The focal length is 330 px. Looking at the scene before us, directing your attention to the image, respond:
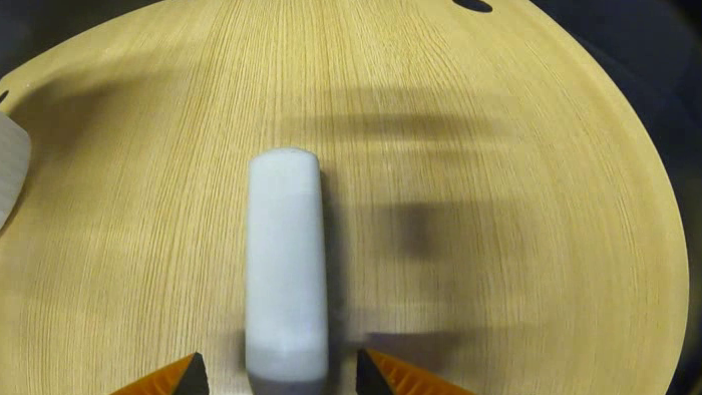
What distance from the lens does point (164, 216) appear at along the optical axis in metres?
0.201

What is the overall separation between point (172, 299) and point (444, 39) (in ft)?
1.188

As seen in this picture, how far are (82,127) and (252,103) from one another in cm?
19.9

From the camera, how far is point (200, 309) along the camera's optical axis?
0.172 metres

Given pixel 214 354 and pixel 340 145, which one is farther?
pixel 340 145

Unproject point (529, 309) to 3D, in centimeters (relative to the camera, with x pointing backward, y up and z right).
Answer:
(-17.7, -7.6, 12.3)

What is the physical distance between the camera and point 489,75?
0.267 metres

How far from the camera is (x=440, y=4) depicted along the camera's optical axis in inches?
13.00

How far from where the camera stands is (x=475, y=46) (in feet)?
0.947

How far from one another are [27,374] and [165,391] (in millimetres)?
226

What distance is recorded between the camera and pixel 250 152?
22.4cm

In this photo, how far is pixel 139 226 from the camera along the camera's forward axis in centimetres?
19.7

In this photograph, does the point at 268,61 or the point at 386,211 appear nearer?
the point at 386,211

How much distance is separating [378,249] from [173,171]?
0.164m

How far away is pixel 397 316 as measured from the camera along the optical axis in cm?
17.6

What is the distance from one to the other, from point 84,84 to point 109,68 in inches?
1.65

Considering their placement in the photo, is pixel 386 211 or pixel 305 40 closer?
pixel 386 211

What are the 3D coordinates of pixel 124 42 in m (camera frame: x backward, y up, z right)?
(-0.315, 0.261, -0.291)

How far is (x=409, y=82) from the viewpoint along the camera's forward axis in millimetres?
258

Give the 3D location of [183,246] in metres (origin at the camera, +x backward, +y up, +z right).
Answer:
(-0.191, -0.037, -0.112)

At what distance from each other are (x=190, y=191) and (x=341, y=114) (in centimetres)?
13.2
